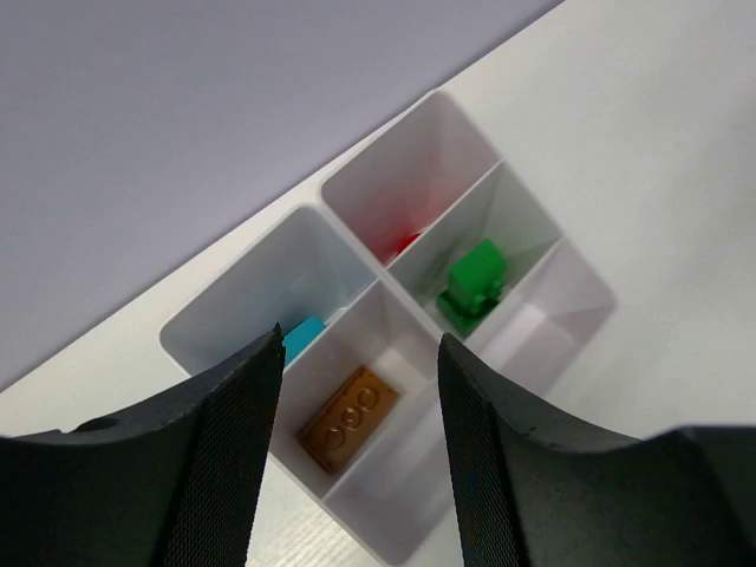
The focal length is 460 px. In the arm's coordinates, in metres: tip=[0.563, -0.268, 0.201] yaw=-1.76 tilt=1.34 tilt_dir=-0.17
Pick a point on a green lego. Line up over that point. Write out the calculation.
Green lego: at (468, 300)
Where the gripper would land: (386, 429)
Error right in the picture: about 0.053 m
Error up in the picture: about 0.066 m
Picture right, in the arm's axes = (cos(yaw), sin(yaw)) = (cos(-1.76), sin(-1.76)) = (-0.188, -0.982)
Picture up, in the arm's axes = (-sin(yaw), cos(yaw)) = (0.982, -0.188)
Move = error right * picture right + error up * picture up = 0.053 * (-0.188, -0.982) + 0.066 * (0.982, -0.188) = (0.055, -0.064) m
Target = tip + move = (0.563, -0.268) + (0.055, -0.064) = (0.618, -0.332) m
Distance to move = sqrt(0.055^2 + (-0.064)^2) = 0.084 m
Lined up before moving (within 0.02 m)? 0.084 >= 0.02, so no
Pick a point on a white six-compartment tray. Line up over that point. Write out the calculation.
White six-compartment tray: at (429, 177)
Where the gripper would land: (386, 429)
Error right in the picture: about 0.032 m
Error up in the picture: about 0.150 m
Picture right, in the arm's axes = (cos(yaw), sin(yaw)) = (cos(-1.76), sin(-1.76)) = (-0.188, -0.982)
Picture up, in the arm's axes = (-sin(yaw), cos(yaw)) = (0.982, -0.188)
Move = error right * picture right + error up * picture up = 0.032 * (-0.188, -0.982) + 0.150 * (0.982, -0.188) = (0.141, -0.060) m
Target = tip + move = (0.563, -0.268) + (0.141, -0.060) = (0.704, -0.328) m
Distance to move = sqrt(0.141^2 + (-0.060)^2) = 0.153 m
Lined up before moving (within 0.02 m)? 0.153 >= 0.02, so no
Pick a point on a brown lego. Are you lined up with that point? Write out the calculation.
Brown lego: at (332, 437)
Where the gripper would land: (386, 429)
Error right in the picture: about -0.034 m
Error up in the picture: about -0.007 m
Picture right, in the arm's axes = (cos(yaw), sin(yaw)) = (cos(-1.76), sin(-1.76)) = (-0.188, -0.982)
Picture up, in the arm's axes = (-sin(yaw), cos(yaw)) = (0.982, -0.188)
Move = error right * picture right + error up * picture up = -0.034 * (-0.188, -0.982) + (-0.007) * (0.982, -0.188) = (0.000, 0.035) m
Target = tip + move = (0.563, -0.268) + (0.000, 0.035) = (0.563, -0.233) m
Distance to move = sqrt(0.000^2 + 0.035^2) = 0.035 m
Lined up (within 0.02 m)? 0.035 >= 0.02, so no
